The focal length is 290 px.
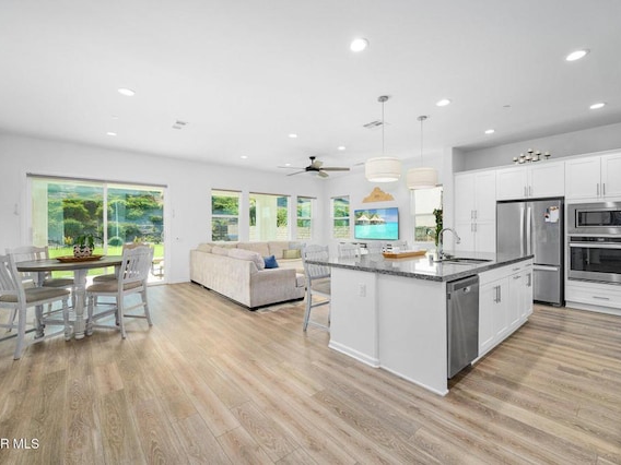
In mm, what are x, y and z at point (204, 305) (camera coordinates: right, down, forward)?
(-1637, 1128, 4562)

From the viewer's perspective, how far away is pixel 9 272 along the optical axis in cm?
274

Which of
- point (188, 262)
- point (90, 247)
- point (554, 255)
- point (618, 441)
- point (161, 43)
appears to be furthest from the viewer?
point (188, 262)

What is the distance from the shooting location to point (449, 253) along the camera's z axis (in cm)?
367

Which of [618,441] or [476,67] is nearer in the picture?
[618,441]

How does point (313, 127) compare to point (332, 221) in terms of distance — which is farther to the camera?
point (332, 221)

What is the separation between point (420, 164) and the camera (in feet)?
22.0

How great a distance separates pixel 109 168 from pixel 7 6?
13.4 ft

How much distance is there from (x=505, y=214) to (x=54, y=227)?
7824mm

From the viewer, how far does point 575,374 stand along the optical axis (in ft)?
7.79

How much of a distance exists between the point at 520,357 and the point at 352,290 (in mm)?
1663

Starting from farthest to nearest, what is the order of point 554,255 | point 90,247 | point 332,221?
point 332,221, point 554,255, point 90,247

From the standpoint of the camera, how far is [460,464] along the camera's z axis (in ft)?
4.86

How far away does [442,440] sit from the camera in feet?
5.43

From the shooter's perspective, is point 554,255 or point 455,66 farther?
point 554,255

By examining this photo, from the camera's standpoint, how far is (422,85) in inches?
123

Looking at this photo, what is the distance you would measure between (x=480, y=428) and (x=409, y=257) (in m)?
1.75

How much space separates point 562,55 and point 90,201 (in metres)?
7.10

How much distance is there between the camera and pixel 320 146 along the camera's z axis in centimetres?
551

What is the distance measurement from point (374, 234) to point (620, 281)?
4511mm

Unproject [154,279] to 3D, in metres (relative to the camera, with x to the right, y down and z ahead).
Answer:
(-3.33, 1.02, 6.29)

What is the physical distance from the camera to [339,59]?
2.63 meters

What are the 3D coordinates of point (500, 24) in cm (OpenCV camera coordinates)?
(140, -154, 218)
